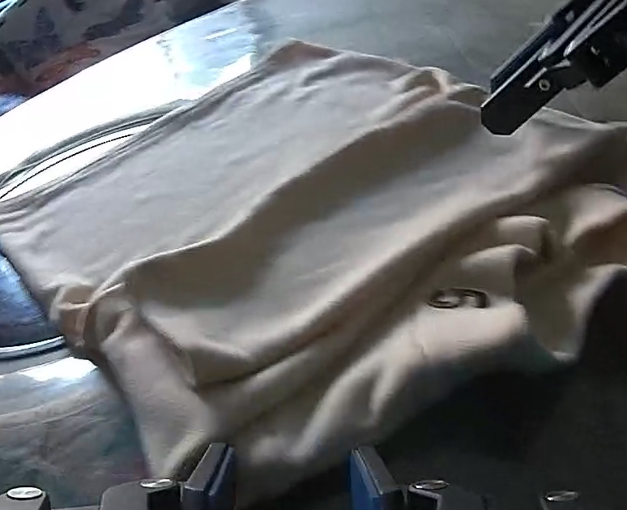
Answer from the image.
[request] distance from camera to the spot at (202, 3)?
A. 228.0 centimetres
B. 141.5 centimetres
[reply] A.
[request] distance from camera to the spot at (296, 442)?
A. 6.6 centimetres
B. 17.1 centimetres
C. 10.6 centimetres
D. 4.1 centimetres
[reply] B.
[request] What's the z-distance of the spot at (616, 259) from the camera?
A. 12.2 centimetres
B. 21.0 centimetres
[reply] B.
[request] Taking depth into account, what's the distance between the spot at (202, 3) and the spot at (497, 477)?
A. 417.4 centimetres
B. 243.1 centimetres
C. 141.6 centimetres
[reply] B.
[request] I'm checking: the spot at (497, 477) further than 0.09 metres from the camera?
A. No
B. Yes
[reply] B.
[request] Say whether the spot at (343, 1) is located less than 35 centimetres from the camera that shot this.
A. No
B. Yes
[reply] A.
